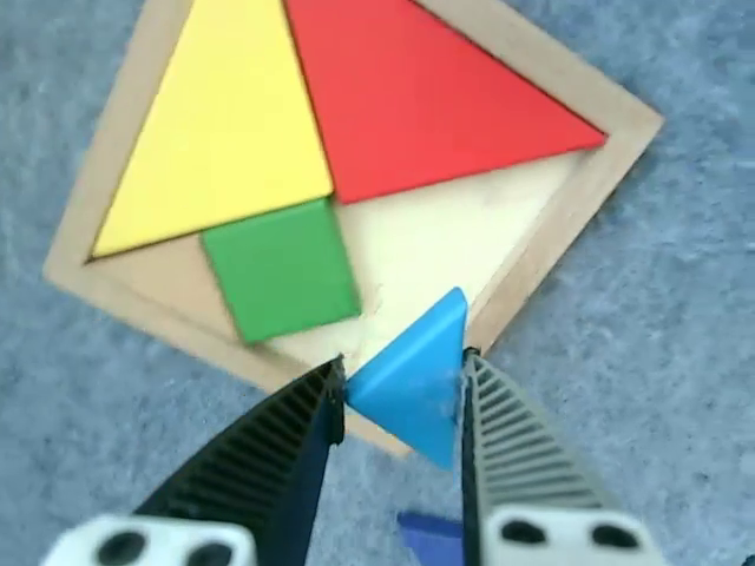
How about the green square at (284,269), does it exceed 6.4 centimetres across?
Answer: no
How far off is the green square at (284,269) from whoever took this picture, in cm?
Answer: 14.2 centimetres
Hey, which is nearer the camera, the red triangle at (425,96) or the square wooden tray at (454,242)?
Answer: the red triangle
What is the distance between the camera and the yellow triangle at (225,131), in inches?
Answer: 5.1 inches
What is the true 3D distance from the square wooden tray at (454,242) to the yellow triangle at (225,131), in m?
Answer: 0.065 metres
